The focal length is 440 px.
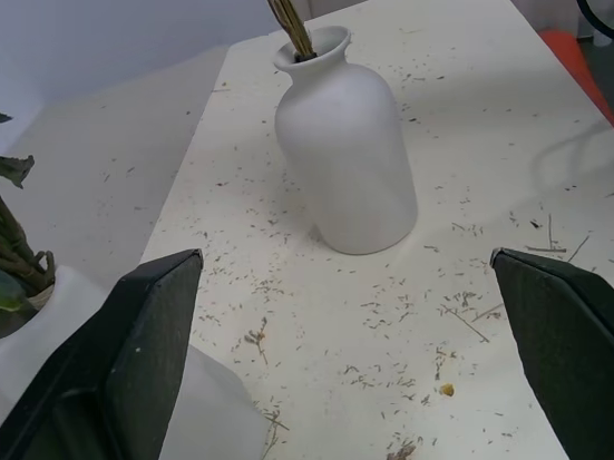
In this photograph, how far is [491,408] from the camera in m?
0.208

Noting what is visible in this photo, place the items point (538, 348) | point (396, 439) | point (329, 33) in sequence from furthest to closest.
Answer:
point (329, 33) → point (396, 439) → point (538, 348)

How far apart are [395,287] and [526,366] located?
0.184 metres

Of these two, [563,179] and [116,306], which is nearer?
[116,306]

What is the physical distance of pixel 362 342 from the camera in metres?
0.256

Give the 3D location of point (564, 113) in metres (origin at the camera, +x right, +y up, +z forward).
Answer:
(0.203, 0.092, 0.344)

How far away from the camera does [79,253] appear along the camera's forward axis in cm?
42.2

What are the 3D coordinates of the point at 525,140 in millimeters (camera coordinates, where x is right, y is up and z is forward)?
(167, 68, 334)

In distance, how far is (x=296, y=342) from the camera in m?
0.271

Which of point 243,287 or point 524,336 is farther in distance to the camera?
point 243,287

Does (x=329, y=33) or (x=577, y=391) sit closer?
(x=577, y=391)

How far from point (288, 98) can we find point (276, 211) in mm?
138

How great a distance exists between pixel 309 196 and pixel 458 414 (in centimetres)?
15.0

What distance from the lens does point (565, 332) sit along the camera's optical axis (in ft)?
0.251

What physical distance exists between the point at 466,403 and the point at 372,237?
0.116 m

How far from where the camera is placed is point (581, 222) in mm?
266

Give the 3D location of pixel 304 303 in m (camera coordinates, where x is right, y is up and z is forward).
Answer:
(-0.001, -0.049, 0.290)

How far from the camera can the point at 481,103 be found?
0.389m

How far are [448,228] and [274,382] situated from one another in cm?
15.1

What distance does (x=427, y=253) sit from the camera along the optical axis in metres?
0.287

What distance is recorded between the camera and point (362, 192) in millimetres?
264

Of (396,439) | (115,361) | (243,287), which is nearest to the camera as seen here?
(115,361)

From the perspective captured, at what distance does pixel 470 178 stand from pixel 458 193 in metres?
0.017
